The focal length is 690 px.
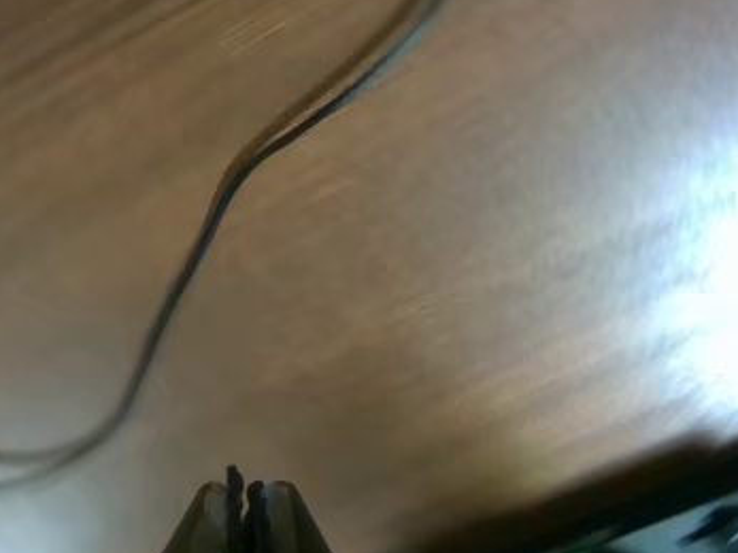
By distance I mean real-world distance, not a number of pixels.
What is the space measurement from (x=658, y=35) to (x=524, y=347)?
0.494 feet

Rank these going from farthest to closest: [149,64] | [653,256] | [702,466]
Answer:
[702,466], [653,256], [149,64]

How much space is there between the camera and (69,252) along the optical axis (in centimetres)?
33.1

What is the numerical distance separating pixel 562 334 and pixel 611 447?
0.067 m

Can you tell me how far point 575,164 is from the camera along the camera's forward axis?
0.331 meters

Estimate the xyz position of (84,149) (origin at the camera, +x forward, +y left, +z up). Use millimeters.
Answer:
(316, 138, 62)

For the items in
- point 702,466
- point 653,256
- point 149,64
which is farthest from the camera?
point 702,466

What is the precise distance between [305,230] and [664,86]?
169mm

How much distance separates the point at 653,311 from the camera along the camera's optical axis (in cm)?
35.4

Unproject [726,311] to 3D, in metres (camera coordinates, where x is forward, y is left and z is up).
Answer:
(0.356, -0.164, -0.016)

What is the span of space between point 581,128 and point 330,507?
0.752ft

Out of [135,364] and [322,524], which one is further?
[322,524]

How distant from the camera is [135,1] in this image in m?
0.298

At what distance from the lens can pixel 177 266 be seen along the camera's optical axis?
1.101ft

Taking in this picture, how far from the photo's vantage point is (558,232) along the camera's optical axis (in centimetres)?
34.0

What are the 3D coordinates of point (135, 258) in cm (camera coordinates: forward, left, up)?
(33.3, 11.7, 0.9)

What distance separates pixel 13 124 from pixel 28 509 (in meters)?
0.220

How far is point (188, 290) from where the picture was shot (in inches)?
13.35

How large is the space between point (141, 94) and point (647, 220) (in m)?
0.240

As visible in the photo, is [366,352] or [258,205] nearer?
[258,205]

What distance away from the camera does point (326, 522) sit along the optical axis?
1.255 feet

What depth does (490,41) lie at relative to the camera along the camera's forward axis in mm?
313

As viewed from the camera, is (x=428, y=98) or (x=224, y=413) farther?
(x=224, y=413)
